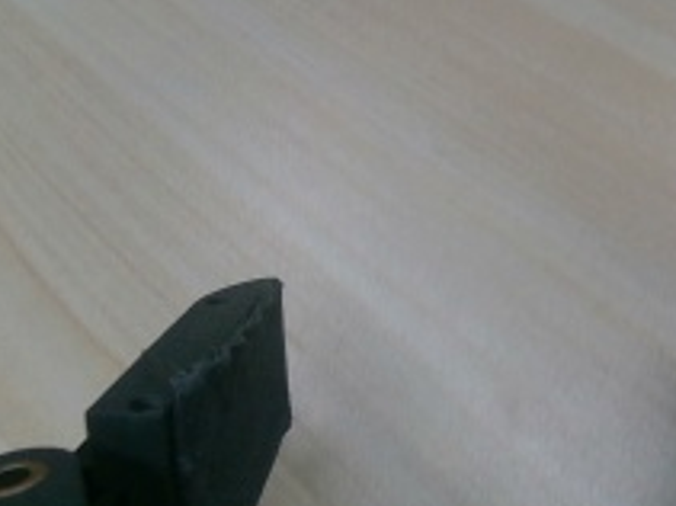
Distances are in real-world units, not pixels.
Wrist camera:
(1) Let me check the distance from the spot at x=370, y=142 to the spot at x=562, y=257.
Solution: Roughly 47 millimeters
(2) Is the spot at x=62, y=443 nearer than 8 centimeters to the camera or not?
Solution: No
